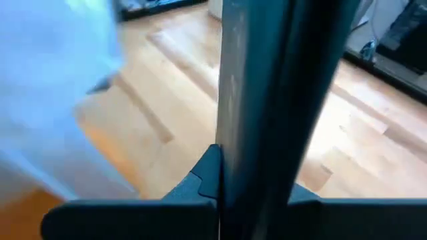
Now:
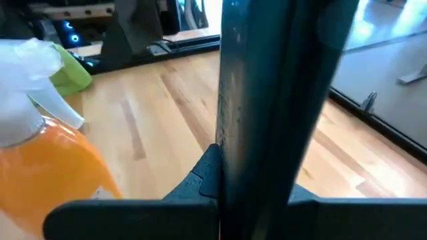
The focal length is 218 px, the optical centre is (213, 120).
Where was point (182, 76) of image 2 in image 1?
[174, 35]
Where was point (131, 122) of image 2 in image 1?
[136, 97]
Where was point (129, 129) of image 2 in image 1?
[138, 105]
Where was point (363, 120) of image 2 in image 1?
[367, 69]
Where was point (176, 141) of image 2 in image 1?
[201, 112]
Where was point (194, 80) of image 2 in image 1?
[190, 39]
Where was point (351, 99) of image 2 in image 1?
[353, 51]
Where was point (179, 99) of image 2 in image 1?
[181, 63]
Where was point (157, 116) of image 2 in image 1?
[165, 86]
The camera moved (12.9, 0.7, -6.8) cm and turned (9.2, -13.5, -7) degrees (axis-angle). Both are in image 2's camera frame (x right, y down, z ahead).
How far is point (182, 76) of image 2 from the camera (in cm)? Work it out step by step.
In image 1: (174, 35)
Lens distortion: small
With the camera's turn undone = (174, 35) rotated by (-9.2, 13.5, 7) degrees = (234, 73)
Parallax in x = 234 − 182 = 52 px
Pixels from centre = 234 − 213 = 21 px
Depth = (focal length × move right − pixels from centre × move ahead) / parallax = (218 × 12.9 − 21 × (-6.8)) / 52 = (2812.2 − (-142.8)) / 52 = 2955 / 52 = 56.8 cm
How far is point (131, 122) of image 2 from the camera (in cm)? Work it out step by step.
In image 1: (136, 97)
Lens distortion: small
With the camera's turn undone = (136, 97) rotated by (-9.2, 13.5, 7) degrees = (192, 127)
Parallax in x = 192 − 131 = 61 px
Pixels from centre = 192 − 213 = -21 px
Depth = (focal length × move right − pixels from centre × move ahead) / parallax = (218 × 12.9 − (-21) × (-6.8)) / 61 = (2812.2 − 142.8) / 61 = 2669.4 / 61 = 43.8 cm
